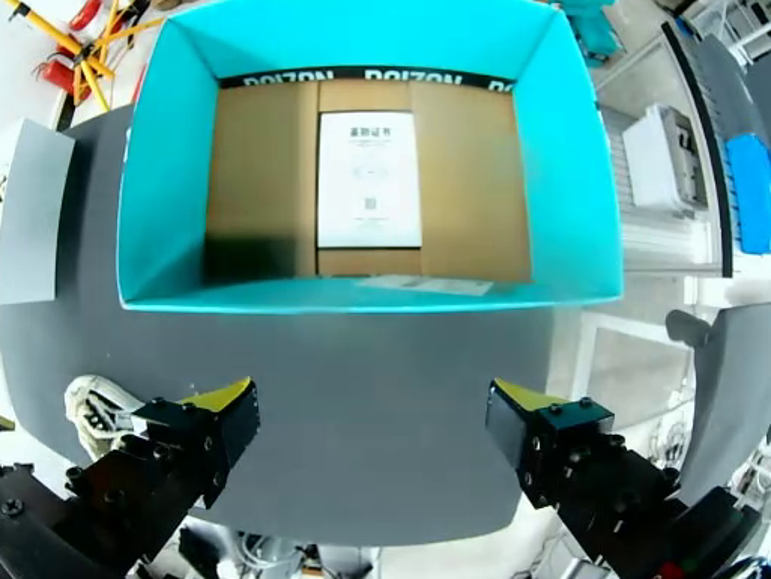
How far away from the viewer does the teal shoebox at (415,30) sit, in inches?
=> Depth: 10.1 in.
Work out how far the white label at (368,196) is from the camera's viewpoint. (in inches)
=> Around 13.7 in.
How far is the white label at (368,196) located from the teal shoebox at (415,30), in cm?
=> Around 19.5 cm.
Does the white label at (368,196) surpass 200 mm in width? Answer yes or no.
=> no
